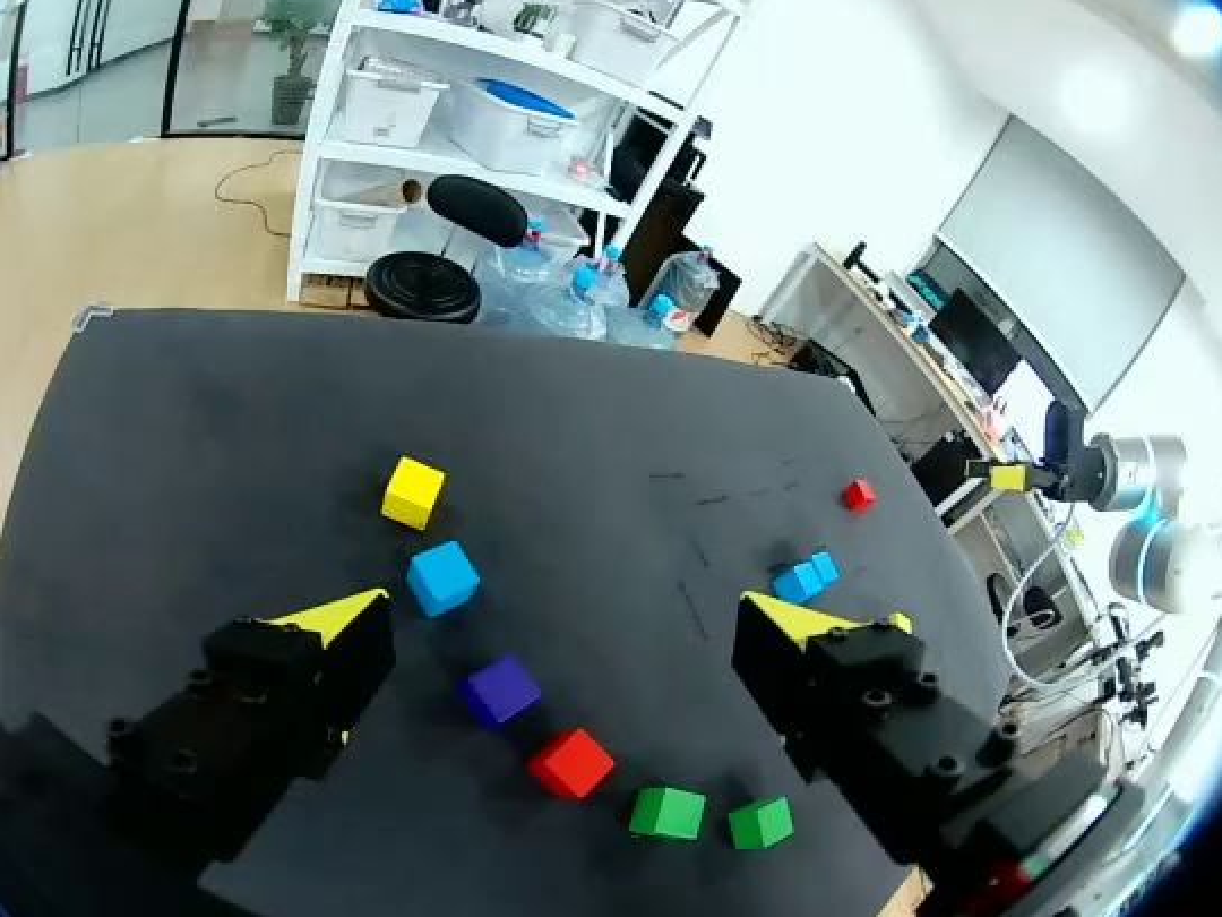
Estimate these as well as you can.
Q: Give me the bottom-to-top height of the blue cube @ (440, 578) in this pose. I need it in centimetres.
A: 2.9 centimetres
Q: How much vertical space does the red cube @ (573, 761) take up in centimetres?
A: 2.7 centimetres
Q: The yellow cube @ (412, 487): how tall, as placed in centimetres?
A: 3.0 centimetres
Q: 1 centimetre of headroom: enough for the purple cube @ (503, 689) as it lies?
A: No
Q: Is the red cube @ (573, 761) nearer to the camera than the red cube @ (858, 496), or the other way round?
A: The red cube @ (573, 761)
